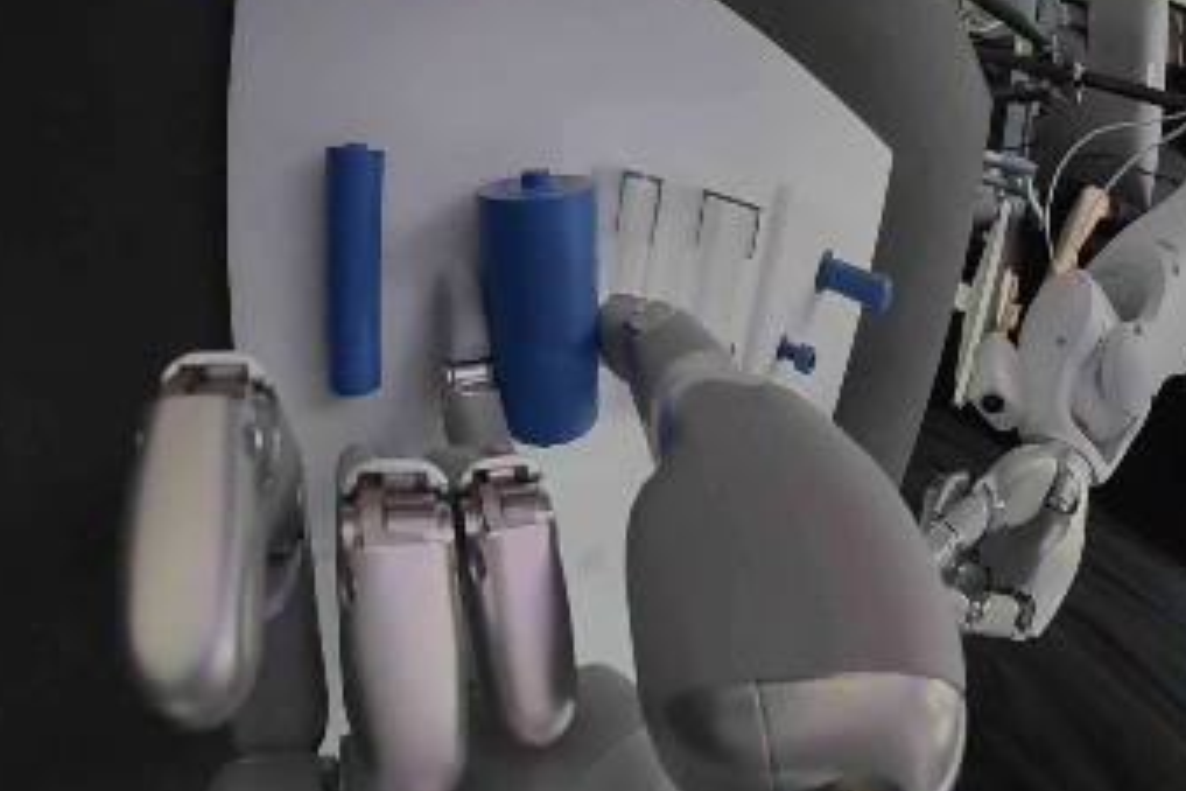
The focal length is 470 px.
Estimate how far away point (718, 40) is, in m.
0.167
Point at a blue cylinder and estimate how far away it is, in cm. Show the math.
Location: (537, 302)
Edges: (484, 309), (596, 309)
Size in pixels = 596 - 484 = 112 px
True size ~ 3.1 cm
Depth = focal length * true size / size in pixels = 470 * 3.1 / 112 = 13.0 cm
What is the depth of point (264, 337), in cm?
10.7
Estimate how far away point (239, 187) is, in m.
0.093
